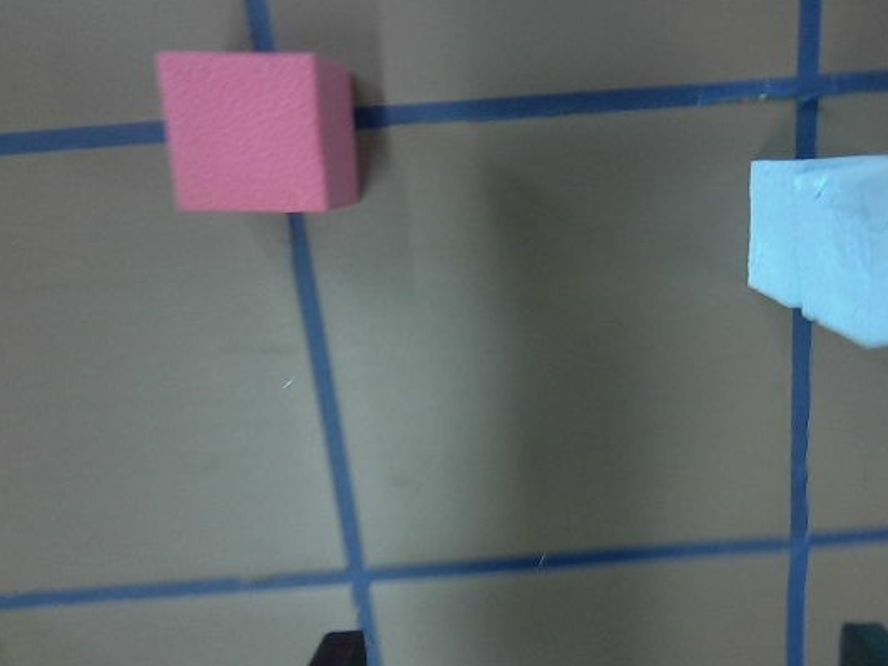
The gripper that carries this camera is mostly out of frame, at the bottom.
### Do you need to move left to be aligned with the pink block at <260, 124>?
yes

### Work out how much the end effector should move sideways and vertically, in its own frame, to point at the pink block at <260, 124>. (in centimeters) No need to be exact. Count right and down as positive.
-12, -13

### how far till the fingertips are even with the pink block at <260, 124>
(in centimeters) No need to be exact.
15

